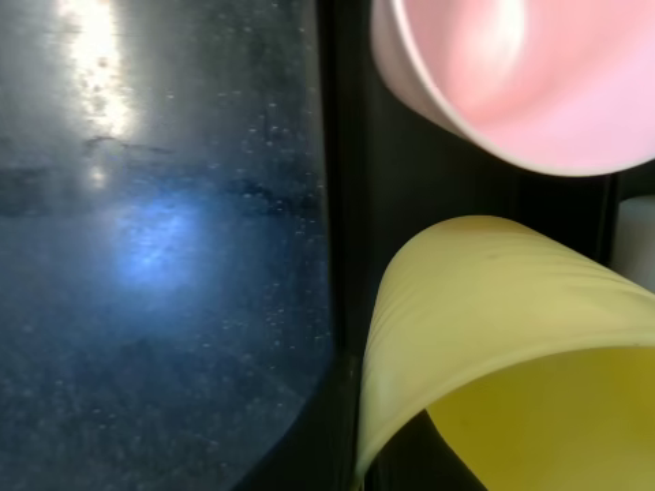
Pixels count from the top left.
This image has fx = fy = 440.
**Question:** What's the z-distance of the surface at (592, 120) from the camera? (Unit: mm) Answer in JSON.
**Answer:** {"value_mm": 106}

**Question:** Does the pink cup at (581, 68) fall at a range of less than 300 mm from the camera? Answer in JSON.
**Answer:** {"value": true}

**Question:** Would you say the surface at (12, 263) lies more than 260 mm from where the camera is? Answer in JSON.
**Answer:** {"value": false}

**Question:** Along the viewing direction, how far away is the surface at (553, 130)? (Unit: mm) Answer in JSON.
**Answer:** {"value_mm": 108}

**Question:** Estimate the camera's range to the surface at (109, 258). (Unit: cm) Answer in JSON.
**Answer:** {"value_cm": 16.1}

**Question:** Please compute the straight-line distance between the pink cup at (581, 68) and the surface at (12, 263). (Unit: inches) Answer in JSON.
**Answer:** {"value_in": 7.6}

